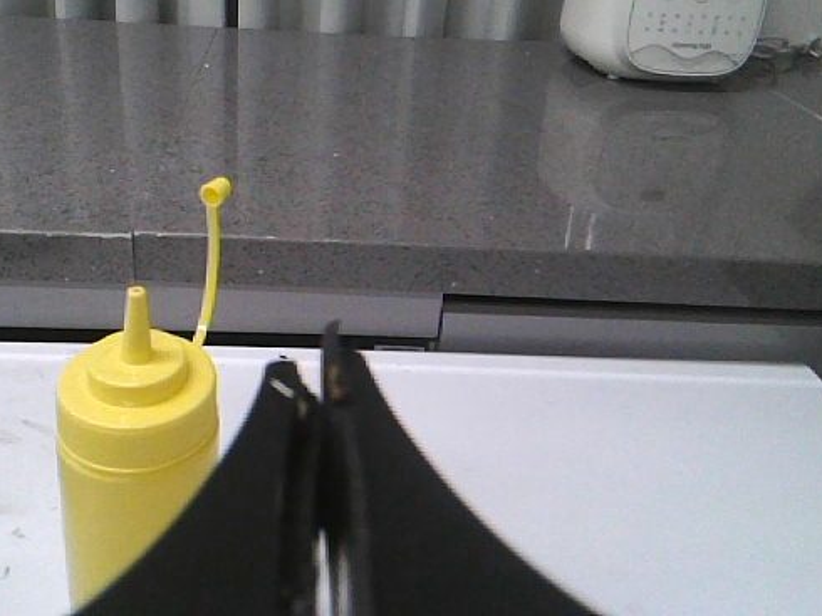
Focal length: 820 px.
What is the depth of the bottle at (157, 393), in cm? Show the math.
Actual span ≈ 5.8 cm
Edge pixels: (59, 389), (215, 396)
Span in pixels = √((215 - 59)² + (396 - 389)²) = 156 px
Depth = focal length × actual span / span in pixels = 820 × 5.8 / 156 = 30.5 cm
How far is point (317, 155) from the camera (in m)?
0.726
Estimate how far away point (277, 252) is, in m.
0.580
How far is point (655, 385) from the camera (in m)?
0.603
